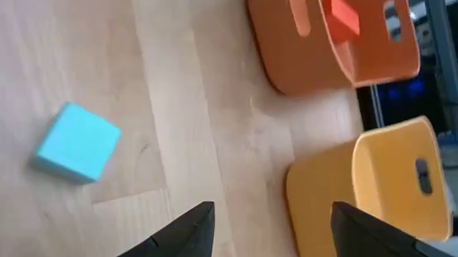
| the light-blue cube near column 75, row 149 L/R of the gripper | left |
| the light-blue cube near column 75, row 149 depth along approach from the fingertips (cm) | 3.6 |
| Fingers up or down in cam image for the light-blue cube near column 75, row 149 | up |
